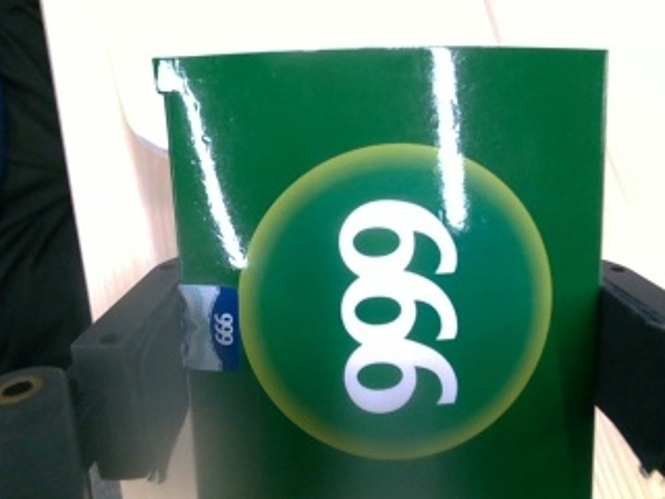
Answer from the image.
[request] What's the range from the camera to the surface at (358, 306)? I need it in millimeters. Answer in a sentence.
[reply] The distance between the lens and the surface at (358, 306) is 77 mm.
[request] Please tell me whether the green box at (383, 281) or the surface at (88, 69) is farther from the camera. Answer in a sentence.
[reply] Depth comparison of the green box at (383, 281) and the surface at (88, 69): the farther is the surface at (88, 69).
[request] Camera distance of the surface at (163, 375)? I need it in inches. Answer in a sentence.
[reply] The z-distance from the camera to the surface at (163, 375) is 3.0 in.
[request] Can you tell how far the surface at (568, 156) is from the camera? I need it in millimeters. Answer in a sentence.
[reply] In this image, the depth of the surface at (568, 156) is roughly 74 mm.
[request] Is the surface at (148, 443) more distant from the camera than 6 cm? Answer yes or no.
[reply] Yes
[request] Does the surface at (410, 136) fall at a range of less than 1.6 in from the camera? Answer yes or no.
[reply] No
